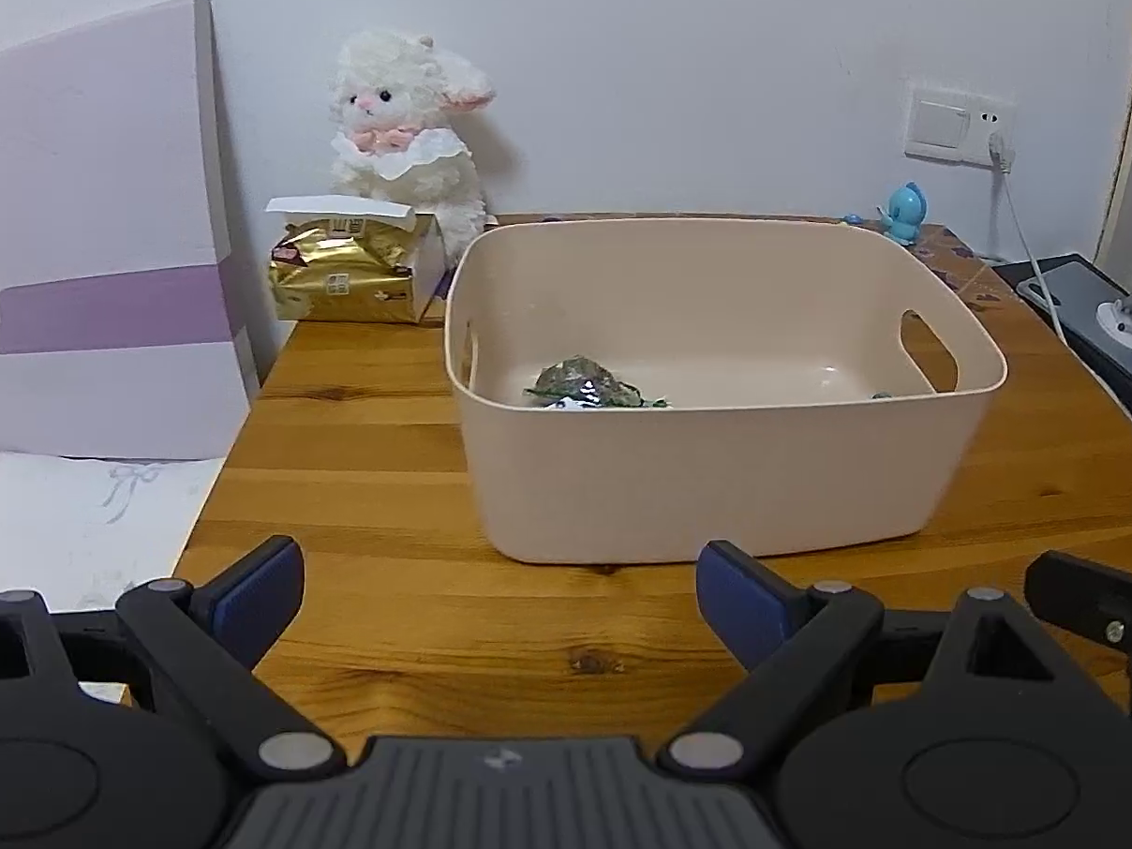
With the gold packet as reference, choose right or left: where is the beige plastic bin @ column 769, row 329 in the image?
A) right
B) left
A
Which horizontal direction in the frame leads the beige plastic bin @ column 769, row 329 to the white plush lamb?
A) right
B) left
B
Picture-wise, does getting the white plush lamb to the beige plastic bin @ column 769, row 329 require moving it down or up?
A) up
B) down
B
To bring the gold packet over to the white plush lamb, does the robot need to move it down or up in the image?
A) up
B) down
A
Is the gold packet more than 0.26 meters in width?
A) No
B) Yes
A
